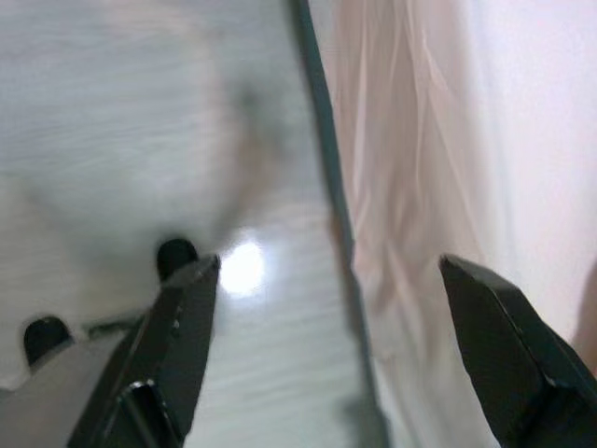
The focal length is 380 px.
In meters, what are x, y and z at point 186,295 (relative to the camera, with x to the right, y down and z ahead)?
(-0.025, 0.017, 0.085)

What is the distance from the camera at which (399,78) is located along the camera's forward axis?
266 millimetres

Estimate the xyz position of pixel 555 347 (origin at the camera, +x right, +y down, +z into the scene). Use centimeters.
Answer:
(4.9, 2.4, 7.2)

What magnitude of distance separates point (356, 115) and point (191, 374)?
12.19 inches

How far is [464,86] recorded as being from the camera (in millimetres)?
225

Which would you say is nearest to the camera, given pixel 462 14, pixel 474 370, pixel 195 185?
pixel 474 370

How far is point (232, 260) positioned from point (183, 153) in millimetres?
194

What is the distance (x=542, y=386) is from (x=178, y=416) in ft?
0.224

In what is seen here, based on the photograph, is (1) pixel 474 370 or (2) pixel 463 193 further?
(2) pixel 463 193

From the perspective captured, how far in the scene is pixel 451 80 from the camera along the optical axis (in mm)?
228

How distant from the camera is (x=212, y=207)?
0.627m

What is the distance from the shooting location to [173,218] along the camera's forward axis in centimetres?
62.1

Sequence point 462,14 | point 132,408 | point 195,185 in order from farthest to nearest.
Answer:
1. point 195,185
2. point 462,14
3. point 132,408

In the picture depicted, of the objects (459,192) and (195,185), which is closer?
(459,192)

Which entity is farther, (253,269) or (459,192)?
(253,269)

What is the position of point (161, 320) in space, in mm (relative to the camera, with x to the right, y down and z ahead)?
(-28, 21, 78)

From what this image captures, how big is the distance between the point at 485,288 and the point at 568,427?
2.9 cm

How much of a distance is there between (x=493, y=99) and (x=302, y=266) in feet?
1.549

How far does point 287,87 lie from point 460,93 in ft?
1.415

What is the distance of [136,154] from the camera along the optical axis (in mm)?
605

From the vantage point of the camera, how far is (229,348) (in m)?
0.654

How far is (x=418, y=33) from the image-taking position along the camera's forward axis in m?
0.237

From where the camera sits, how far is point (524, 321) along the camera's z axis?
78 millimetres
